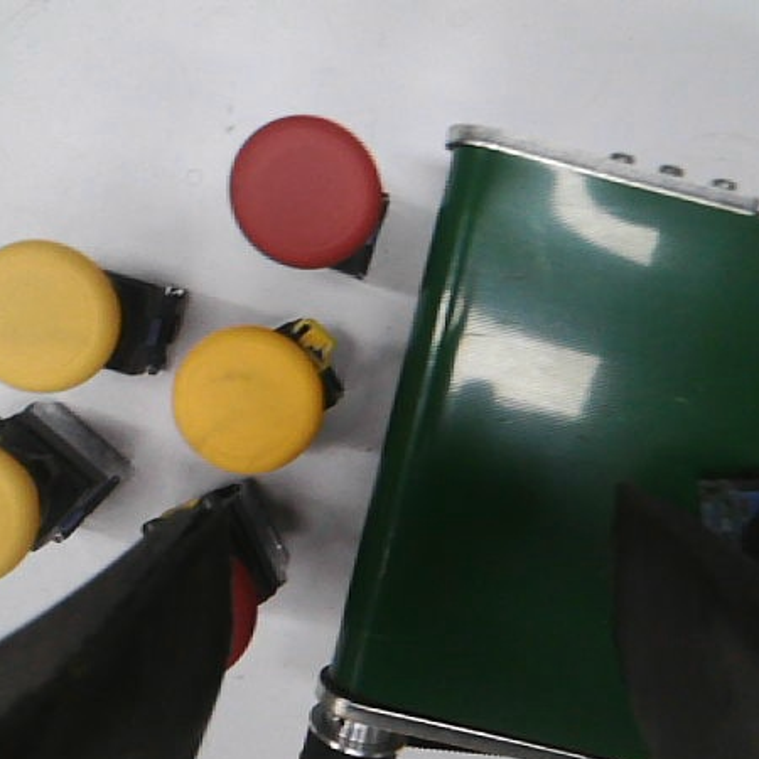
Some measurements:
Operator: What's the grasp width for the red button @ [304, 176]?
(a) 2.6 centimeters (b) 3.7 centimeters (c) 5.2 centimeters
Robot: b
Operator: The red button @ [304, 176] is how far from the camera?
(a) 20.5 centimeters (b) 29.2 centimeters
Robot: a
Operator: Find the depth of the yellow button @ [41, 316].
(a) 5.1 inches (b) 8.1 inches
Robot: b
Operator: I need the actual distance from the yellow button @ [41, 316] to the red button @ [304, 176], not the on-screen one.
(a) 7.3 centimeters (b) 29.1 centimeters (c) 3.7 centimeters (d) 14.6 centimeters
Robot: a
